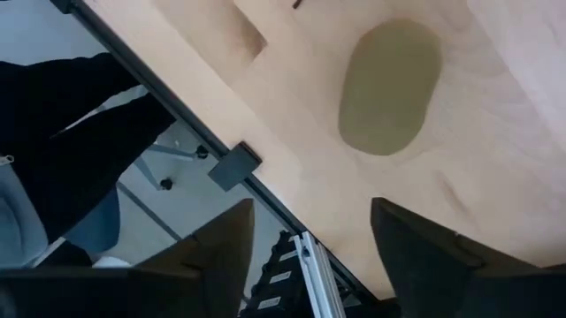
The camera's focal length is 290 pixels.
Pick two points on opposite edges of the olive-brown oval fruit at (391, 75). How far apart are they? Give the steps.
Actual span: about 7.3 cm
Opposite edges: (366, 152), (410, 20)
Span in the image = sqrt((410 - 366)^2 + (152 - 20)^2) = 139 px
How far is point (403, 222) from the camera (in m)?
0.082
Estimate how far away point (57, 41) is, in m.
1.203
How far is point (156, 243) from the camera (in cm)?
175.8
